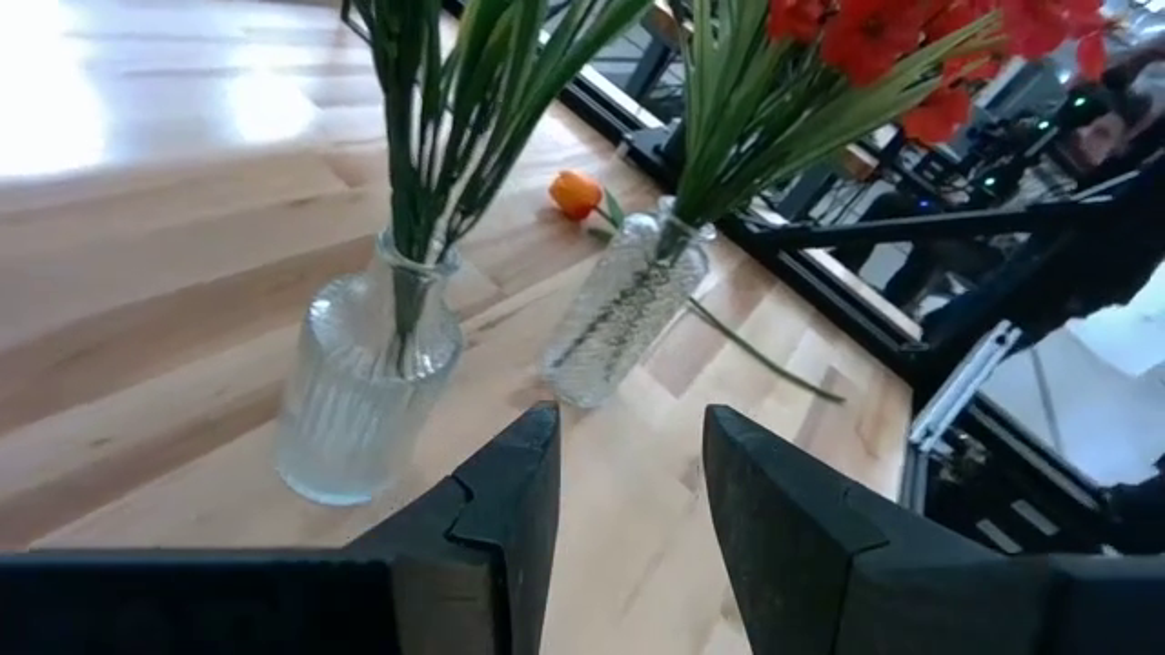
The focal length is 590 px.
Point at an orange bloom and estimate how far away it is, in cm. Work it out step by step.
Pixel: (576, 191)
Edges: (556, 180), (594, 208)
Span in the image = sqrt((594 - 556)^2 + (208 - 180)^2) = 47 px
Actual span: about 4.2 cm
Distance = focal length * actual span / span in the image = 590 * 4.2 / 47 = 52.7 cm
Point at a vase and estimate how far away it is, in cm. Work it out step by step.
Pixel: (383, 339)
Edges: (300, 349), (439, 395)
Span in the image = sqrt((439 - 300)^2 + (395 - 349)^2) = 146 px
Actual span: about 5.3 cm
Distance = focal length * actual span / span in the image = 590 * 5.3 / 146 = 21.4 cm
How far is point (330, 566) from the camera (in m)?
0.034
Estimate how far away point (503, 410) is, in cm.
33.6
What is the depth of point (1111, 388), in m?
4.102
